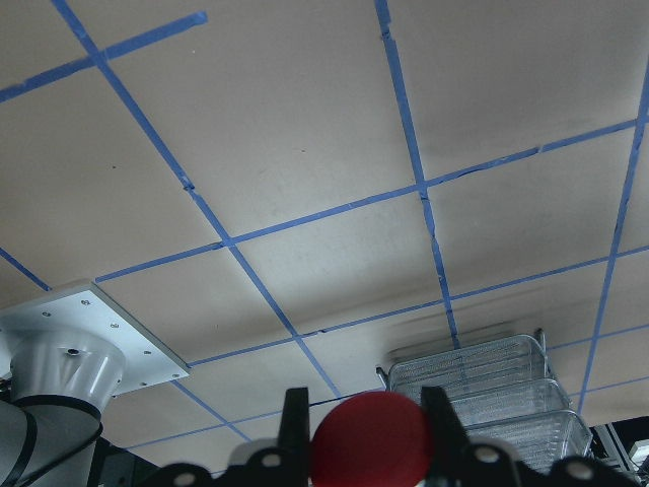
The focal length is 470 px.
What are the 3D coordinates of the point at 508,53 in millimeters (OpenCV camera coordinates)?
(166, -176, 430)

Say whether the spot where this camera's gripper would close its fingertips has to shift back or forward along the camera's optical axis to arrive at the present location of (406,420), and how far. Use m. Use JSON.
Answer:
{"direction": "back", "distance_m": 0.024}

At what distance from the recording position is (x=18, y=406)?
611 mm

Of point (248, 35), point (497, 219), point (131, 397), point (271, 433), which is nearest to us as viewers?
point (248, 35)

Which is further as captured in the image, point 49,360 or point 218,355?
point 218,355

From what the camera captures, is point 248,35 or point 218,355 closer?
point 248,35

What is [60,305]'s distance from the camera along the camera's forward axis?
0.614 m

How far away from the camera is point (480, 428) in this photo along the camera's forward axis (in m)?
0.702

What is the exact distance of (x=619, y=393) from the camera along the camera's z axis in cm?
103.7

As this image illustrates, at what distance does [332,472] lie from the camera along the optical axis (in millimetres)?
132

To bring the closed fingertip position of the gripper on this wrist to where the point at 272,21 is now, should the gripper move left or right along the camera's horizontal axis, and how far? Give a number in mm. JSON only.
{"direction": "left", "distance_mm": 58}

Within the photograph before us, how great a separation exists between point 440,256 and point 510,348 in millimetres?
284

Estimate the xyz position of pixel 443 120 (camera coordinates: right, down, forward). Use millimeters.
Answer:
(118, -127, 477)

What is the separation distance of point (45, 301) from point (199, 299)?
0.193 meters

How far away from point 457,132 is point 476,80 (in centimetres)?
5.7

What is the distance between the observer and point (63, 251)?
1.838 ft

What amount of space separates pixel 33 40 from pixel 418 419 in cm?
42.4

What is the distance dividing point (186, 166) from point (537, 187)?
0.402m

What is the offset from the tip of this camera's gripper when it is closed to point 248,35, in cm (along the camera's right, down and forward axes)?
(-7.9, -23.5, 23.7)

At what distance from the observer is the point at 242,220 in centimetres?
55.2

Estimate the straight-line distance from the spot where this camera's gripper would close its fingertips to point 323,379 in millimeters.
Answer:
724

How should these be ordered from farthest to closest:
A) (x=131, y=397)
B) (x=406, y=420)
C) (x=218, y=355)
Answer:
(x=131, y=397) > (x=218, y=355) > (x=406, y=420)

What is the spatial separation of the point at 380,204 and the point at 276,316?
9.96 inches

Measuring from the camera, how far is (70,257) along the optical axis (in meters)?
0.570

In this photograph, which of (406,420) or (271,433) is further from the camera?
(271,433)

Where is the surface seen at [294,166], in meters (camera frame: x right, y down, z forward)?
(-0.035, -0.084, 0.502)

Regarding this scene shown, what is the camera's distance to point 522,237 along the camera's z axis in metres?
0.621
